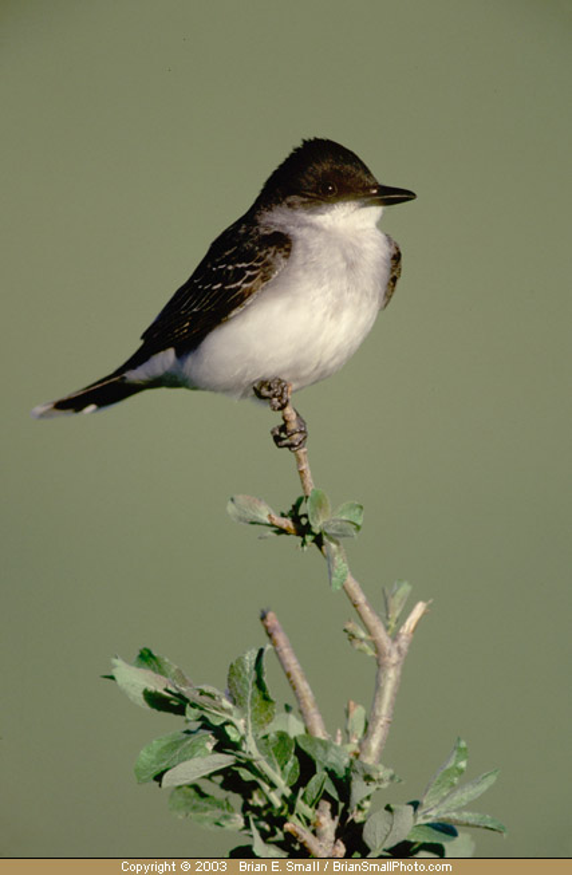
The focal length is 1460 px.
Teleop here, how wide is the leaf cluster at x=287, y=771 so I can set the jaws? Around 17 centimetres, I'd say.
